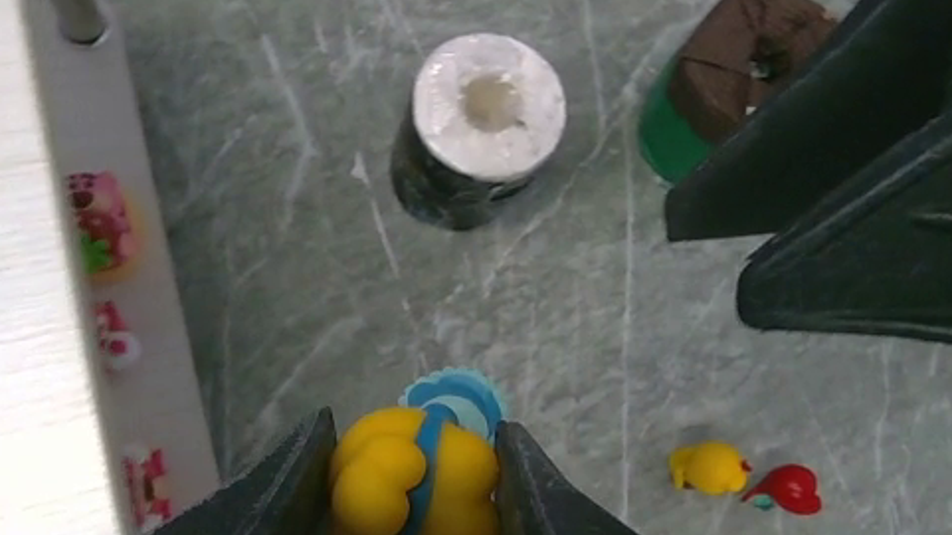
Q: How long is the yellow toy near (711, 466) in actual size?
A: It's 5.7 centimetres long.
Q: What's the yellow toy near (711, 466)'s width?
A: I'd put it at 3.5 centimetres.
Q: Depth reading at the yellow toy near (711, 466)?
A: About 53.1 centimetres.
